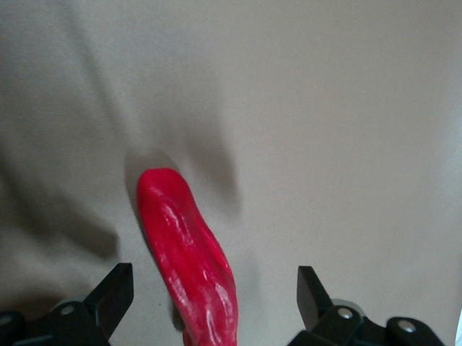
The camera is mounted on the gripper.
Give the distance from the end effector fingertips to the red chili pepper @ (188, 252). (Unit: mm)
35 mm from the fingertips.
